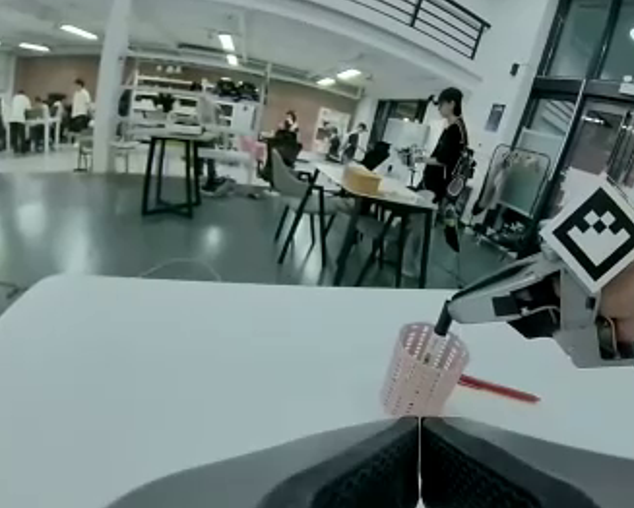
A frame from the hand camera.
Say which is nearer to the lens: the spot at [326, 266] or the spot at [435, 363]. spot at [435, 363]
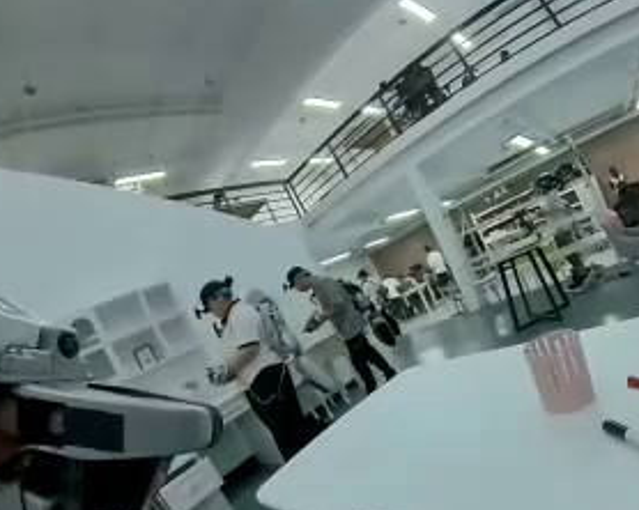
Say which is nearer to the lens: the spot at [578, 233] or the spot at [309, 499]. spot at [309, 499]
